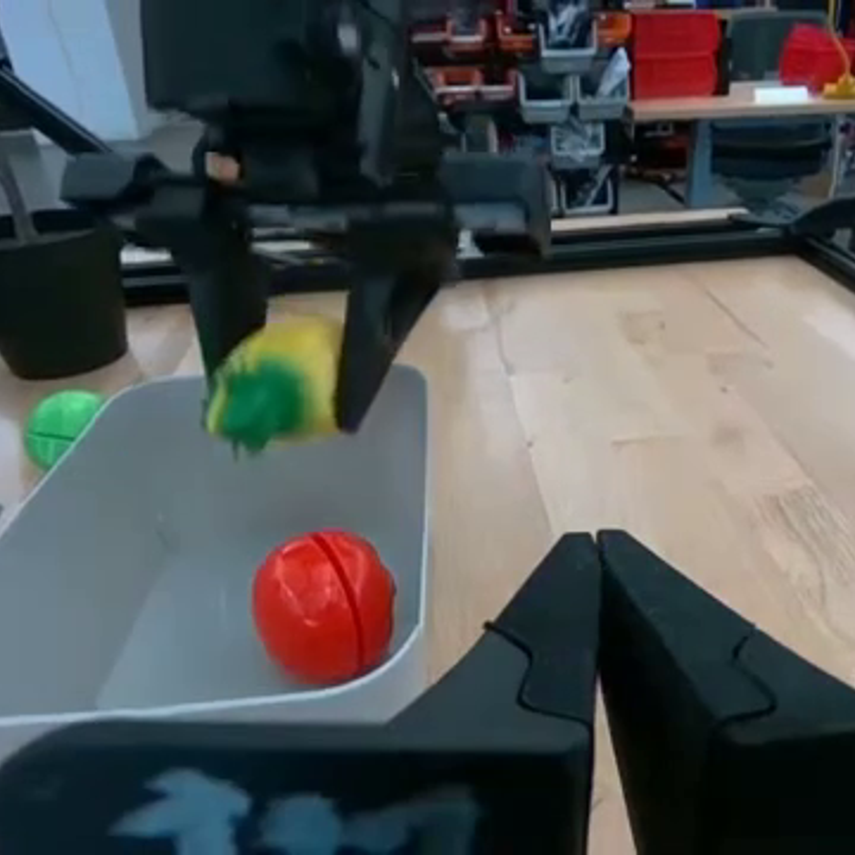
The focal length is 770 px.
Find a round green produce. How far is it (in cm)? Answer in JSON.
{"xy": [67, 412], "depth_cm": 40.0}
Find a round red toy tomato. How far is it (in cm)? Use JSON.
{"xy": [326, 590], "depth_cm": 26.5}
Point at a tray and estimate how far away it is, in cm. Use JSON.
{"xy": [89, 628], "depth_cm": 29.0}
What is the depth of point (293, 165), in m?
0.264
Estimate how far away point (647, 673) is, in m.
0.075
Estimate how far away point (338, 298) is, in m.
0.675
